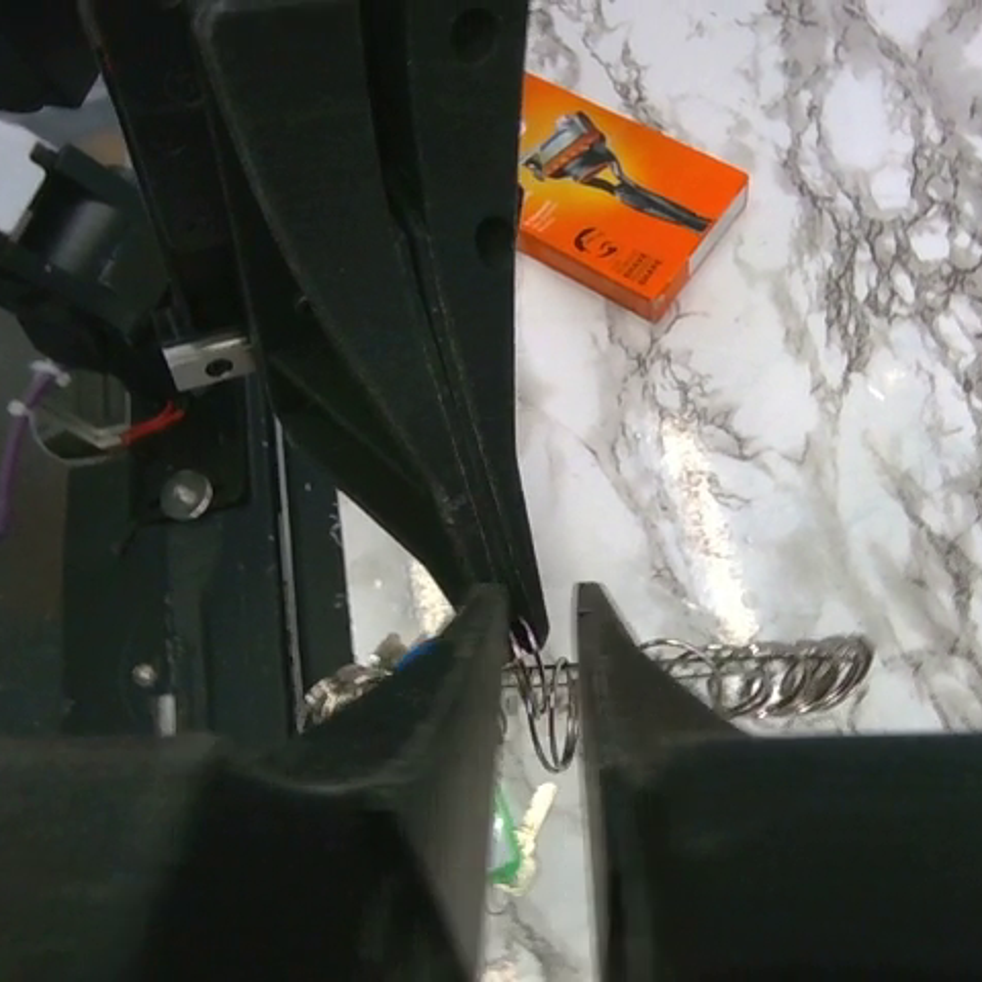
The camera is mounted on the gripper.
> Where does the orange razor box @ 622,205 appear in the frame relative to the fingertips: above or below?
above
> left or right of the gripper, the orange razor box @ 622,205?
right
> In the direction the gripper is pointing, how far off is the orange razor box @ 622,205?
~34.7 centimeters
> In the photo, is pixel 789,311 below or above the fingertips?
above
